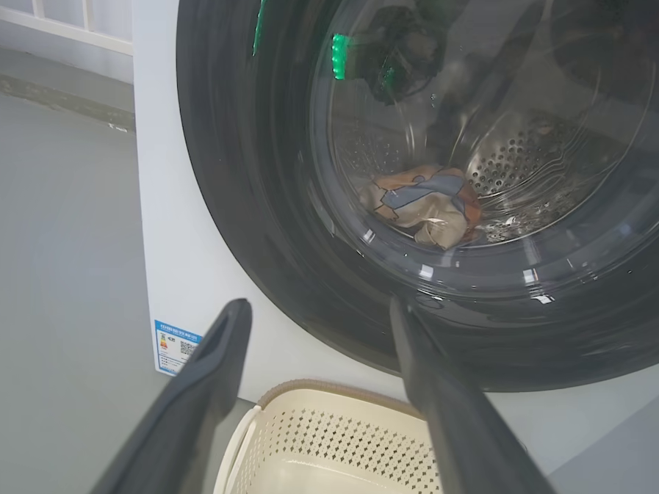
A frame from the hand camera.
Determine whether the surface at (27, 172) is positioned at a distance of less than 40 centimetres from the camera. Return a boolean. False
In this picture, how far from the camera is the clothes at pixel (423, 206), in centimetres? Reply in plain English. Relative to the camera, the clothes at pixel (423, 206) sits at a depth of 38 centimetres.
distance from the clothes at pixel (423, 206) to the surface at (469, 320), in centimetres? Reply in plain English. The distance from the clothes at pixel (423, 206) to the surface at (469, 320) is 13 centimetres.
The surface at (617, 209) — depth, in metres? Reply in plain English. Measured from the camera, the surface at (617, 209) is 0.29 metres away.
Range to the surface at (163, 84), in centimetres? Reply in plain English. The surface at (163, 84) lies at roughly 28 centimetres from the camera.
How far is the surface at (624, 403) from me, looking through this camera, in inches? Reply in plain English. The distance between the lens and the surface at (624, 403) is 14 inches.
